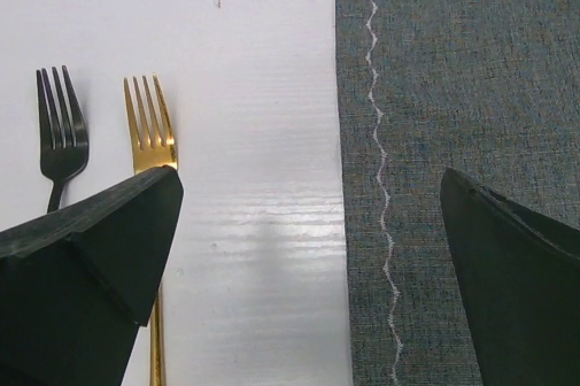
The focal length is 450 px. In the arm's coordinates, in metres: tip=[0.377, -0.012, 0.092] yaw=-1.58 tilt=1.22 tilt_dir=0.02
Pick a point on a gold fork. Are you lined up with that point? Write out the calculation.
Gold fork: pixel (152, 147)
Going straight down, the gripper lands at: (325, 209)
Gap right in the picture ≈ -0.091 m
Gap up in the picture ≈ 0.031 m
Picture right, in the arm's axes = (cos(yaw), sin(yaw)) = (cos(-1.58), sin(-1.58)) = (-0.009, -1.000)
Picture up, in the arm's axes = (-sin(yaw), cos(yaw)) = (1.000, -0.009)
Move = gap right × picture right + gap up × picture up = -0.091 × (-0.009, -1.000) + 0.031 × (1.000, -0.009) = (0.032, 0.091) m
New position = tip + move = (0.377, -0.012) + (0.032, 0.091) = (0.409, 0.079) m
Distance to move = √(0.032² + 0.091²) = 0.096 m
Lined up (within 0.02 m)? 0.096 ≥ 0.02, so no
